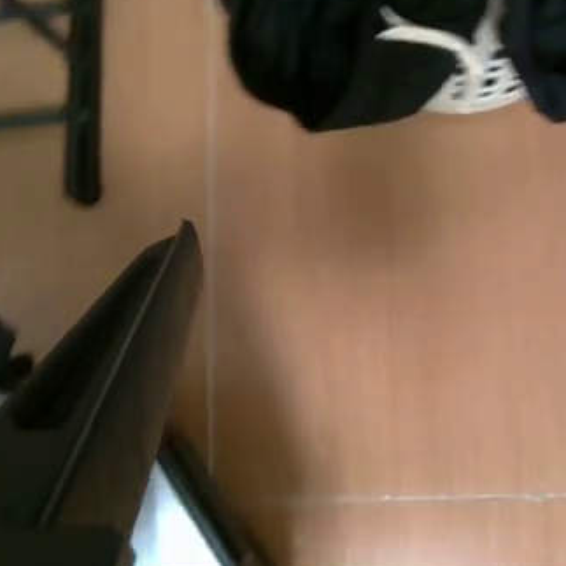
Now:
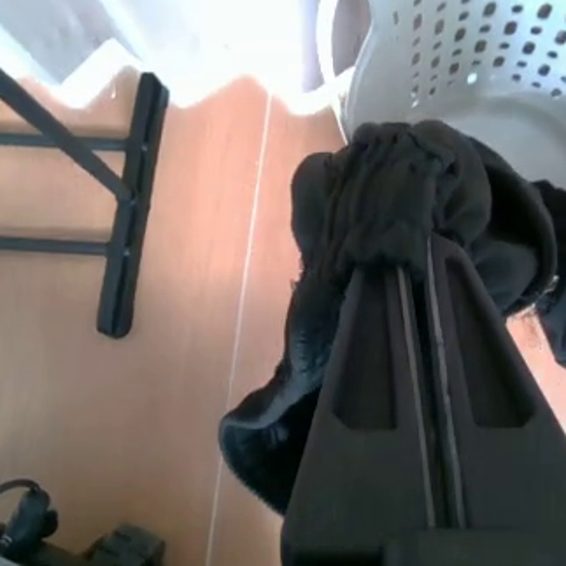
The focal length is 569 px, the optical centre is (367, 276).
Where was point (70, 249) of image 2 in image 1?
[27, 122]
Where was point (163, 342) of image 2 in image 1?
[134, 203]
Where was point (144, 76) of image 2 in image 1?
out of view
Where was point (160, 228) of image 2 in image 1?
[115, 90]
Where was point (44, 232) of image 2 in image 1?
[0, 112]
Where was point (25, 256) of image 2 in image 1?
out of view
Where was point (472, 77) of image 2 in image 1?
out of view
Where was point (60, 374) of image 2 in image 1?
[36, 250]
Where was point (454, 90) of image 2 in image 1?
out of view
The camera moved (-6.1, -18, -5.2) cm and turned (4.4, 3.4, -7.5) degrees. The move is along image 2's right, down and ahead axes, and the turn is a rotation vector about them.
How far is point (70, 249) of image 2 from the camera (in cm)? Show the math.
In image 1: (27, 122)
Lens distortion: small
With the camera's turn undone = (27, 122) rotated by (-4.4, -3.4, 7.5) degrees = (8, 118)
Shift in y = 118 − 249 = -131 px
Pixels from centre = 118 − 276 = -158 px
Depth = (focal length × move down − pixels from centre × move ahead) / shift = (569 × (-18) − (-158) × (-5.2)) / (-131) = (-10242 − 821.6) / (-131) = -11063.6 / (-131) = 84.5 cm
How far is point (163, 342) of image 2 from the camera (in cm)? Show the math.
In image 1: (134, 203)
Lens distortion: small
With the camera's turn undone = (134, 203) rotated by (-4.4, -3.4, 7.5) degrees = (105, 213)
Shift in y = 213 − 342 = -129 px
Pixels from centre = 213 − 276 = -63 px
Depth = (focal length × move down − pixels from centre × move ahead) / shift = (569 × (-18) − (-63) × (-5.2)) / (-129) = (-10242 − 327.6) / (-129) = -10569.6 / (-129) = 81.9 cm
